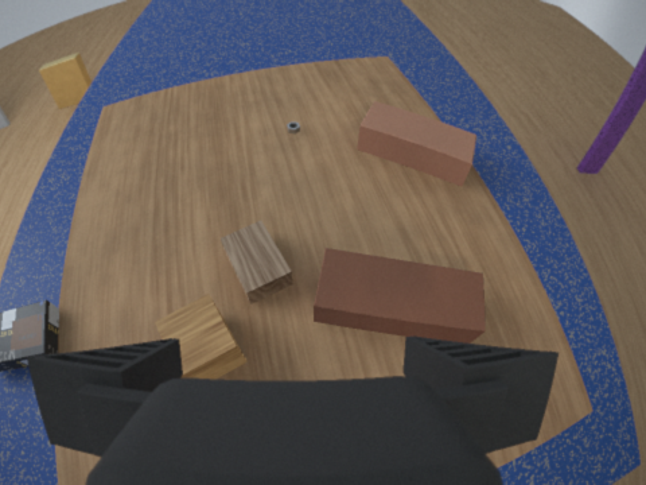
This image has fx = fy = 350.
The distance separating the nut at (294, 127) and the block at (257, 262) is roughly 18.4 centimetres.
The camera is separated from the box at (20, 336) by 20.8 centimetres.
Comparing the block at (257, 262) and the nut at (294, 127), the more distant object is the nut.
The depth of the surface at (544, 332) is 25.1 centimetres.
